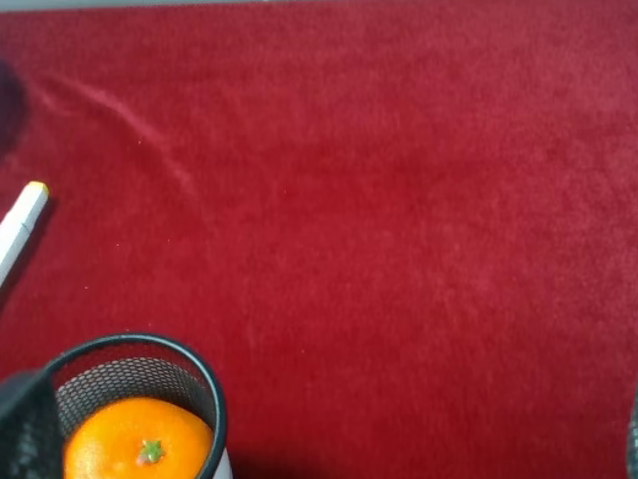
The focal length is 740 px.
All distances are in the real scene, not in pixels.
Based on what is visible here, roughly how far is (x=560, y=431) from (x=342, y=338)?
0.410ft

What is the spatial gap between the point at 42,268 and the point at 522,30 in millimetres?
413

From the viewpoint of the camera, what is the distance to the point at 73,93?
569 millimetres

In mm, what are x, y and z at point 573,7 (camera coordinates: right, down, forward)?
(214, -194, 625)

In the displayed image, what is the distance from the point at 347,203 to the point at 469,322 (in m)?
0.117

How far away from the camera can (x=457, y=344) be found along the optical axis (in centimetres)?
42.2

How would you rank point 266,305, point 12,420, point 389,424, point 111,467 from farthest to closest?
point 266,305, point 389,424, point 111,467, point 12,420

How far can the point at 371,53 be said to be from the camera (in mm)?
593

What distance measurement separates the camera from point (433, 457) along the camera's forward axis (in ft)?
1.249

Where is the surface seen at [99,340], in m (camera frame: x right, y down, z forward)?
(-0.095, 0.044, 0.322)

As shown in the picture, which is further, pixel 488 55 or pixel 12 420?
pixel 488 55

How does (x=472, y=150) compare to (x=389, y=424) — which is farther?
(x=472, y=150)

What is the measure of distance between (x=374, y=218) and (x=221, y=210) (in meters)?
0.102

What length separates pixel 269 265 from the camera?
461mm

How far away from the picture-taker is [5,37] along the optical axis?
617mm

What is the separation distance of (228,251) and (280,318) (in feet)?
0.203

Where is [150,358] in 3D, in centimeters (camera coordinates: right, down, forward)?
(-7.6, 5.3, 33.3)

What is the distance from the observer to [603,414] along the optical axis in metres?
0.393

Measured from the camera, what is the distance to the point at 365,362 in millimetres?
416

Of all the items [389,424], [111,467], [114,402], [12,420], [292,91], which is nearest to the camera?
[12,420]

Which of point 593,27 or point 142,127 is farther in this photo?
point 593,27

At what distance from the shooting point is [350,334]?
42.8cm

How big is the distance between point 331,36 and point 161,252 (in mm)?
250
